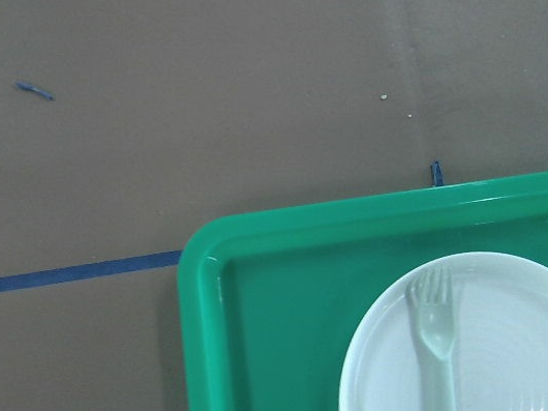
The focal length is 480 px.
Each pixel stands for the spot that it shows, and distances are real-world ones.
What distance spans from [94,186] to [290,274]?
14.9 cm

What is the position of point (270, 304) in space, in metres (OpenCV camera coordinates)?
(-0.002, 0.067, 0.321)

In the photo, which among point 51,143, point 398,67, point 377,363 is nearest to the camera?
point 377,363

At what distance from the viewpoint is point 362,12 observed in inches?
14.42

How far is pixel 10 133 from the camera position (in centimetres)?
33.5

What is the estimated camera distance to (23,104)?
33.9 centimetres

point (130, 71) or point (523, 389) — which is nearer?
point (523, 389)

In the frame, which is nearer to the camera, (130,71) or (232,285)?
(232,285)

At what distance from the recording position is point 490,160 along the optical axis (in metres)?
0.351

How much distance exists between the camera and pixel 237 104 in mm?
348

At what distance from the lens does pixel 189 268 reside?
29.3 cm

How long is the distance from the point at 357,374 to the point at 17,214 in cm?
25.3

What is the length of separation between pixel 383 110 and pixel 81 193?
8.77 inches

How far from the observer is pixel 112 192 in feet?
1.087

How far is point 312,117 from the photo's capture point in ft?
1.146

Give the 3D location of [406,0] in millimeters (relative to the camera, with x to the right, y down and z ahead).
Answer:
(100, -154, 370)

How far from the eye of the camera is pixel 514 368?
0.316 m

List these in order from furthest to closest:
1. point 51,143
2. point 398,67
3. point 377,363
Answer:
point 398,67, point 51,143, point 377,363

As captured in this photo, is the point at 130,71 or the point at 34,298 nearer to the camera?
the point at 34,298

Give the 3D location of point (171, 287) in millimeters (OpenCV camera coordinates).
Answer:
(-70, 55, 321)

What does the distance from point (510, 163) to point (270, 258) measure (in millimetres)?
186

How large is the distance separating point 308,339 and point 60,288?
17.0 centimetres

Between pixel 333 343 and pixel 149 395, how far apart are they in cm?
12.6
